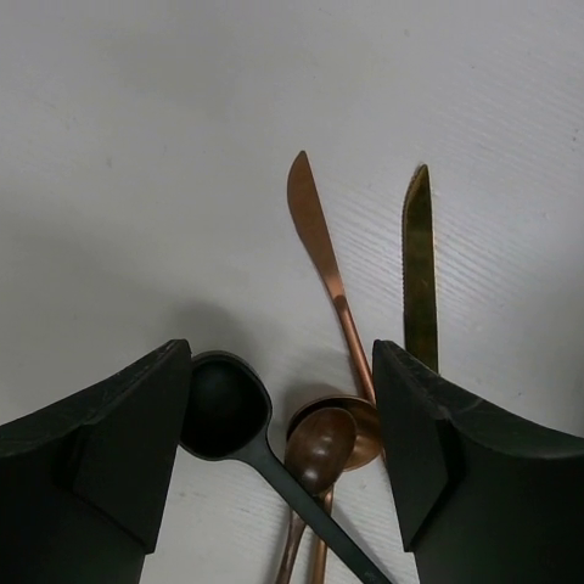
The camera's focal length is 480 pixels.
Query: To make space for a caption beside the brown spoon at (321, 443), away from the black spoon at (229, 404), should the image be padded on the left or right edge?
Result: right
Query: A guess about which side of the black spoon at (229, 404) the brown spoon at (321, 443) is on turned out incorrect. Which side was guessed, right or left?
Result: left
